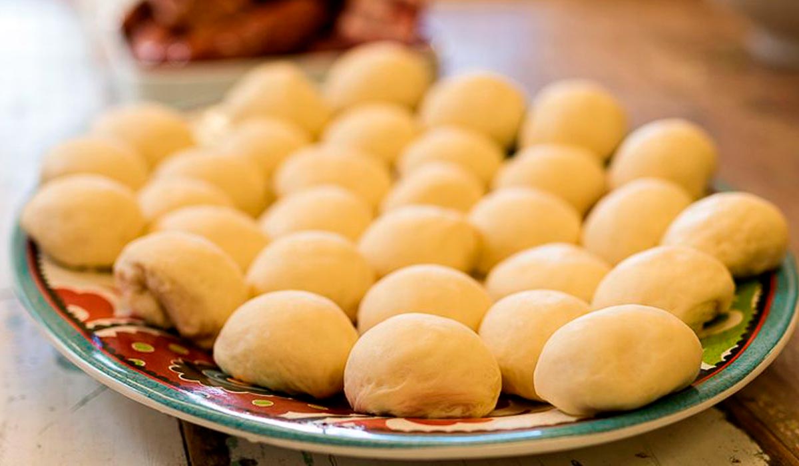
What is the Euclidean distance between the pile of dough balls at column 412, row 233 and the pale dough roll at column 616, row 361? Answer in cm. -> 14.9 cm
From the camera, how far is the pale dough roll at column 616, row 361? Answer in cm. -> 48.0 cm
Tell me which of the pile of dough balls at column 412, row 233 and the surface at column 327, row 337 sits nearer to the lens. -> the surface at column 327, row 337
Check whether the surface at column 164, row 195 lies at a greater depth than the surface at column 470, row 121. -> no
